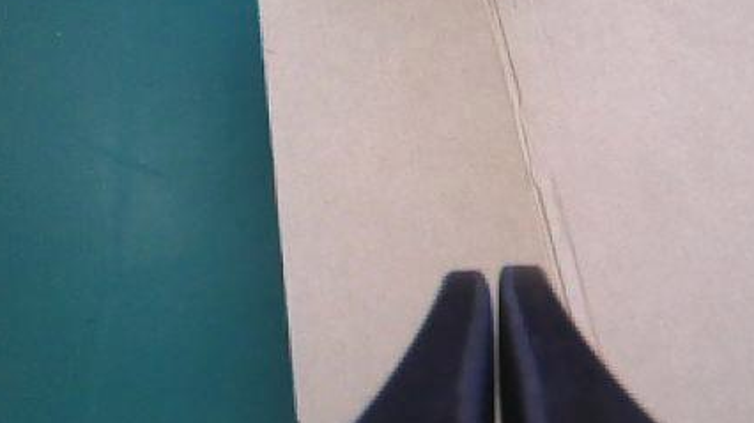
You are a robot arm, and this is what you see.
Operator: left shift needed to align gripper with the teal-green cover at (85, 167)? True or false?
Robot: True
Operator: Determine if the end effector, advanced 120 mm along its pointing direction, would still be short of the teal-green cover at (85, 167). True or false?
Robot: True
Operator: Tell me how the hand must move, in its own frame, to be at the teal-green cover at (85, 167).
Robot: Left 167 mm, down 85 mm and forward 239 mm
